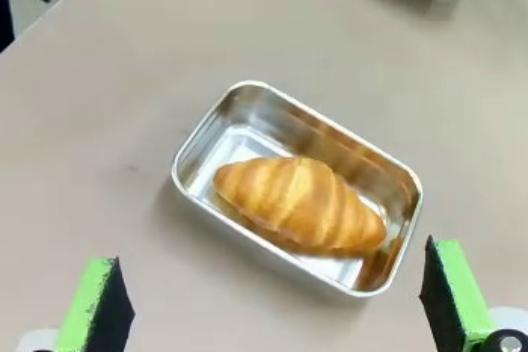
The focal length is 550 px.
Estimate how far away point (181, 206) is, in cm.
43.9
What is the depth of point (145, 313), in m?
0.379
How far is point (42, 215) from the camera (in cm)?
40.3
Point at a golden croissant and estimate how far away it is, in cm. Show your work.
Position in the image: (294, 198)
Opposite edges: (225, 166), (383, 236)
Size in the image = sqrt((383 - 225)^2 + (236 - 166)^2) = 173 px
True size: about 14.4 cm
Depth = focal length * true size / size in the image = 550 * 14.4 / 173 = 45.8 cm
